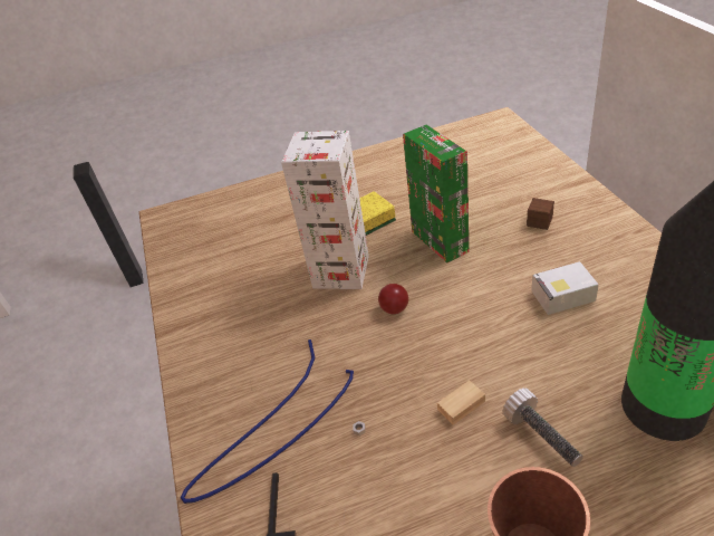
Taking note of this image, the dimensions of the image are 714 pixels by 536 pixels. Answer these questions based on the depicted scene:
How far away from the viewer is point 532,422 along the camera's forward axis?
62.8 centimetres

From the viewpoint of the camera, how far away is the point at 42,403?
6.358 feet

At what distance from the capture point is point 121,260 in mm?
2214

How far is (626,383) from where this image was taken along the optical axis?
63.3 cm

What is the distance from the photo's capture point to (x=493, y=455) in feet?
2.074

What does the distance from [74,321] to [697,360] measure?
2106mm

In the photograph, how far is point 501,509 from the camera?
0.540m

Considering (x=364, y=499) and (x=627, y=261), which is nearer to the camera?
(x=364, y=499)

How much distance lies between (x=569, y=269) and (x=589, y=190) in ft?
0.752

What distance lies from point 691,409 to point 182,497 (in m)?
0.516

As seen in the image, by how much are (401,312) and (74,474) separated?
4.415 feet

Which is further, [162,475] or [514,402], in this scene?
[162,475]

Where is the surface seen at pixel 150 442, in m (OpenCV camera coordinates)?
(-0.577, 0.490, 1.773)

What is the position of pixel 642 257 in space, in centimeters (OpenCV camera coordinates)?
(39.1, -1.4, 81.9)

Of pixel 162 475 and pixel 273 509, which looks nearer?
pixel 273 509

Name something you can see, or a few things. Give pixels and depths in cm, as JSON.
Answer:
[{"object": "block", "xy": [461, 402], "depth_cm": 67.0}, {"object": "cube", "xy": [540, 213], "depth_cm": 87.4}, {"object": "bottle", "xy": [700, 300], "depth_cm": 48.8}, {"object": "bolt", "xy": [527, 413], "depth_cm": 63.5}]

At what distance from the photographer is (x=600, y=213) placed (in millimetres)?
900

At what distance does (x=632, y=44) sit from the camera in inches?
43.12
